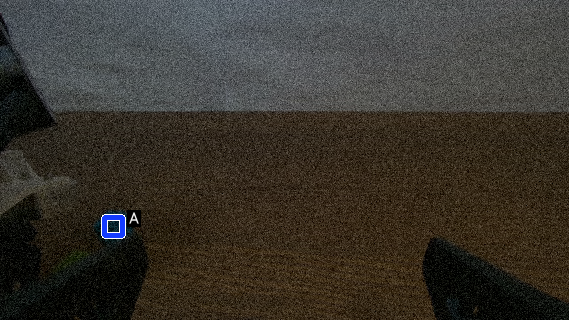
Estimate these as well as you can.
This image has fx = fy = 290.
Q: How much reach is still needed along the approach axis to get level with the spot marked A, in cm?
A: ~18.1 cm.
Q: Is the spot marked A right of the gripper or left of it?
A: Left.
